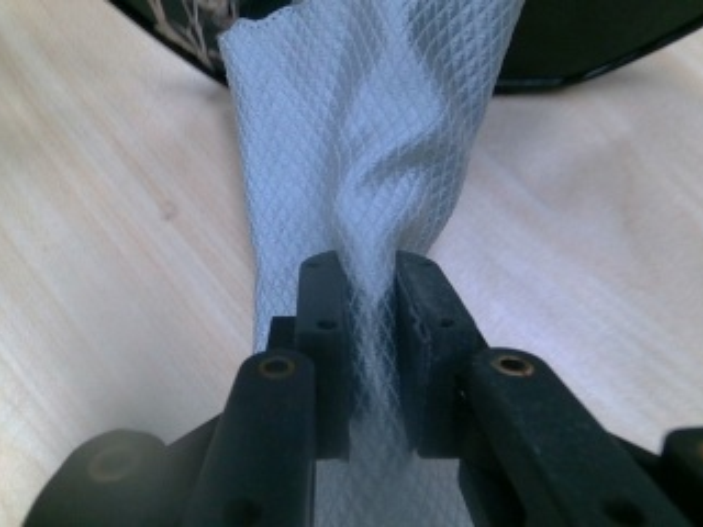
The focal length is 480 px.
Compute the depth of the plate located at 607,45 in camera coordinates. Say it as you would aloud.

thirteen centimetres

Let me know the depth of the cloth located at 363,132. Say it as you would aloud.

nine centimetres

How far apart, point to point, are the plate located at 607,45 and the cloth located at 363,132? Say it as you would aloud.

eight centimetres

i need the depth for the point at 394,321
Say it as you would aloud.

nine centimetres

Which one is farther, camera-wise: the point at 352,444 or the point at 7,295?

the point at 7,295

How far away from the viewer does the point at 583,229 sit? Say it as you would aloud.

fourteen centimetres

